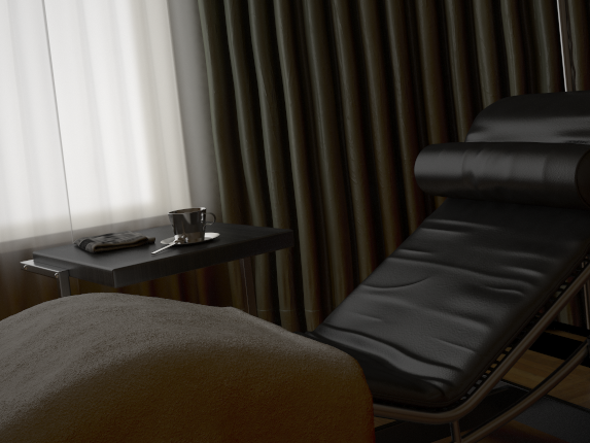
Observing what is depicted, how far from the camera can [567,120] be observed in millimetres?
1972

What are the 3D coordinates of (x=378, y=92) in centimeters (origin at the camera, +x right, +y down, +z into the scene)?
(28, -43, 303)

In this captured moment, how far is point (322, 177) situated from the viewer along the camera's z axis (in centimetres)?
312

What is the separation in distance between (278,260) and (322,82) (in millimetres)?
639

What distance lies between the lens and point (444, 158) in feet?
6.96

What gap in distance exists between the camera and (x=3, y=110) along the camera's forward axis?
9.89ft

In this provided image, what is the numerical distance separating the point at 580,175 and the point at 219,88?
1716 mm

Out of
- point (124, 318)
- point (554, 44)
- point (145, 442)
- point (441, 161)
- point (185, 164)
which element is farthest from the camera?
point (185, 164)

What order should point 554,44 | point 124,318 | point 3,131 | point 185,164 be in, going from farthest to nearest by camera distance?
point 185,164 > point 3,131 > point 554,44 > point 124,318

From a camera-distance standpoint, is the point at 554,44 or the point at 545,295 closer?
the point at 545,295

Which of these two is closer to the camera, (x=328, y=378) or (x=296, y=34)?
(x=328, y=378)

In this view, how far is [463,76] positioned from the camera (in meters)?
2.98

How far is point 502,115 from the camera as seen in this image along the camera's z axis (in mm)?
2187

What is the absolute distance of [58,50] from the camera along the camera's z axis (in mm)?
3081

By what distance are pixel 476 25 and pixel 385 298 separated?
4.20 ft

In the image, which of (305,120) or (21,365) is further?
(305,120)

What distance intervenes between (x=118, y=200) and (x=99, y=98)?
363 millimetres

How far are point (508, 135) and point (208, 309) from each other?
82 centimetres

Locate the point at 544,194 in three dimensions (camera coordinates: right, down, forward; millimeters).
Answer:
(506, -55, 1830)

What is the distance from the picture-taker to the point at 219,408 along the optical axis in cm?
139

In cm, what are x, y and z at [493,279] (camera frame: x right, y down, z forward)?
(40, 12, 184)

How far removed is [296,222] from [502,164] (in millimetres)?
1379

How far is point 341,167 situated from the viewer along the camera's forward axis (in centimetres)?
311
